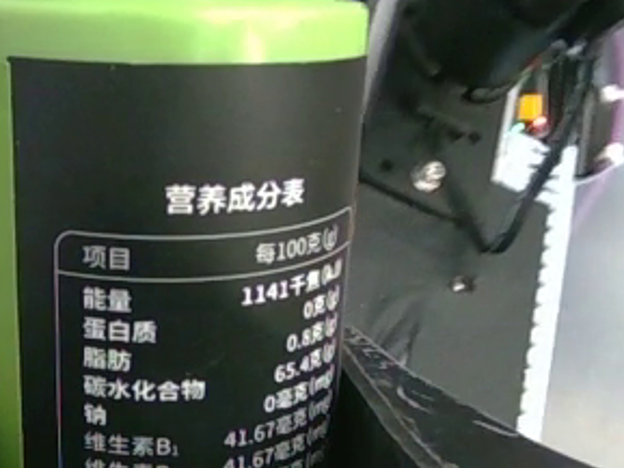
**Question:** Which one is farther, camera-wise: point (460, 184) or point (109, 223)?
**Answer:** My answer is point (460, 184).

**Question:** Point (607, 413) closer than 21 cm to the lens?
**Answer:** No.

**Question:** Is point (355, 167) or is point (158, 46) the farther one from the camera?
**Answer:** Point (355, 167) is the more distant one.

**Question:** Distance of point (11, 44) from the lens?
**Answer:** 7.9 cm.

**Question:** Find the depth of point (307, 249).
**Answer:** 9.2 cm from the camera.

